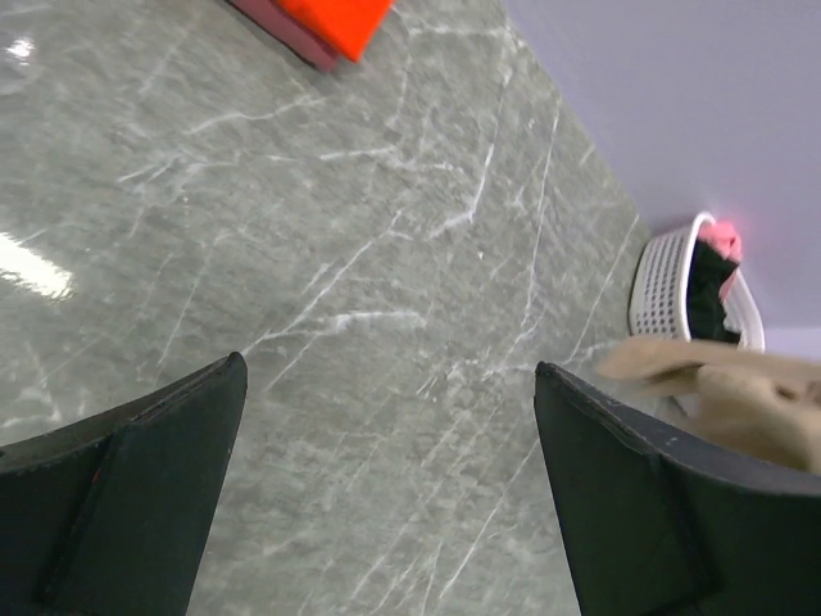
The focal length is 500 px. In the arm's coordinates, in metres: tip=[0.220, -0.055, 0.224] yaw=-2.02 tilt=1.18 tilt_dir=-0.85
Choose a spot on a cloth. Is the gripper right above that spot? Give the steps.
Cloth: at (347, 25)
Spot straight below the gripper: (159, 373)
Error right in the picture ≈ 0.089 m
Error up in the picture ≈ 0.249 m
Picture right, in the arm's axes = (cos(yaw), sin(yaw)) = (cos(-2.02), sin(-2.02)) = (-0.434, -0.901)
Picture up, in the arm's axes = (-sin(yaw), cos(yaw)) = (0.901, -0.434)
Move = error right × picture right + error up × picture up = 0.089 × (-0.434, -0.901) + 0.249 × (0.901, -0.434) = (0.186, -0.188) m
Target = tip + move = (0.220, -0.055) + (0.186, -0.188) = (0.406, -0.243) m
Distance to move = √(0.186² + (-0.188)²) = 0.264 m
Lined up (within 0.02 m)? 0.264 ≥ 0.02, so no
